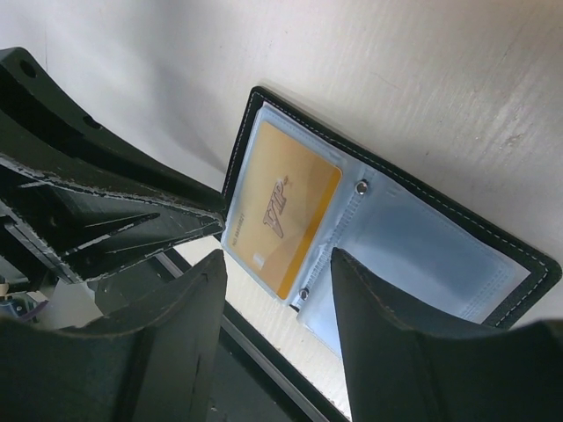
Please tell me the depth of the point at x=226, y=195 as seen from the camera. Tell me briefly.
I'd estimate 8.2 inches.

quick q: the point at x=480, y=358 farther from cam than the point at x=259, y=92?
no

How far away does the point at x=374, y=28 sit from the point where this was shot? Tell me briefly.
I'd say 5.5 inches.

What's the range from the camera to the point at x=256, y=187? Tell me briefly.
Depth: 7.4 inches.

From where the camera stands, is the point at x=189, y=319 or the point at x=312, y=83 closer? Tell me briefly.
The point at x=189, y=319.

how far is the point at x=312, y=83 from the point at x=480, y=358 in real life
Tell me briefly.
Somewhere around 5.7 inches.

I'd like to know the distance between the point at x=259, y=92 and the point at x=256, y=187. Tell me briefly.
That's roughly 2.0 inches.

